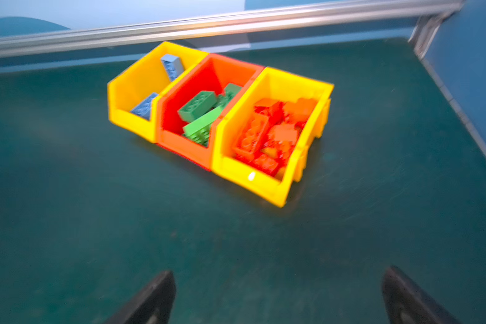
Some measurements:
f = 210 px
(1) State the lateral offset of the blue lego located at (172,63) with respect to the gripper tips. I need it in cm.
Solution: left by 18.8 centimeters
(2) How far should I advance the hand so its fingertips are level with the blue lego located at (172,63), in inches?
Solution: about 15.7 inches
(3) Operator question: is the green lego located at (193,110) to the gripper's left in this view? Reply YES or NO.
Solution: YES
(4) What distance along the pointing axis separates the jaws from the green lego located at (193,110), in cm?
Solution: about 30.1 centimeters
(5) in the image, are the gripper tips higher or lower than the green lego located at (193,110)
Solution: lower
